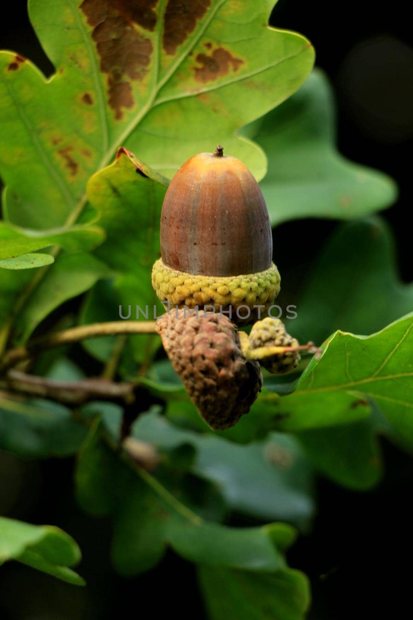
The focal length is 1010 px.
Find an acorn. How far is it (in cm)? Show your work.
Location: (215, 240)
Edges: (205, 152), (235, 322)
Size in pixels = √((235 − 205)² + (322 − 152)²) = 173 px
Real size ≈ 2.7 cm
Distance from the camera = focal length × real size / size in pixels = 1010 × 2.7 / 173 = 15.8 cm
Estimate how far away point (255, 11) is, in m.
0.18
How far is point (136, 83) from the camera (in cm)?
19.4
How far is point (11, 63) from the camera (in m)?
0.19
